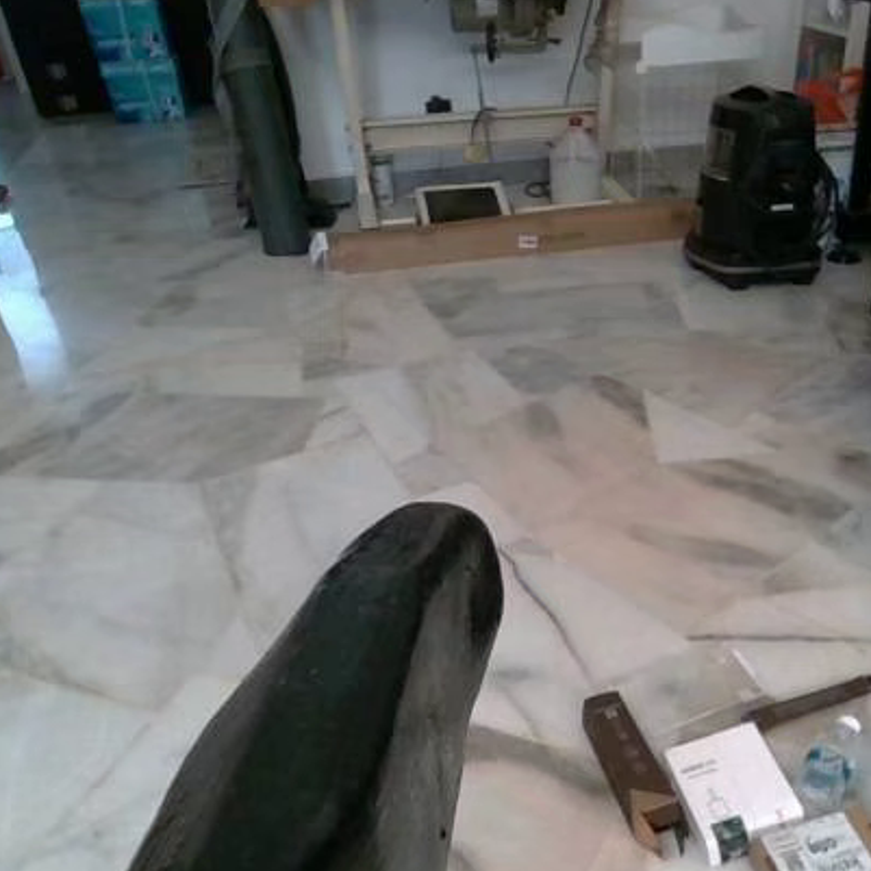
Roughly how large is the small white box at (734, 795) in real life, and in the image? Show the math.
Actual size ≈ 11.5 cm
Edges: (705, 737), (754, 834)
Size in the image = √((754 - 705)² + (834 - 737)²) = 109 px
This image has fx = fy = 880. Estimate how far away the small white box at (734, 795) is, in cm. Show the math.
Depth = focal length · actual size / size in the image = 880 · 11.5 / 109 = 92.8 cm
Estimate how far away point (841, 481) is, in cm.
142.7
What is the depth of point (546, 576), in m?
1.238
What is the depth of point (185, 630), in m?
1.153
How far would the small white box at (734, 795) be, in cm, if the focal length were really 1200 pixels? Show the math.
Depth = focal length · actual size / size in the image = 1200 · 11.5 / 109 = 126.6 cm
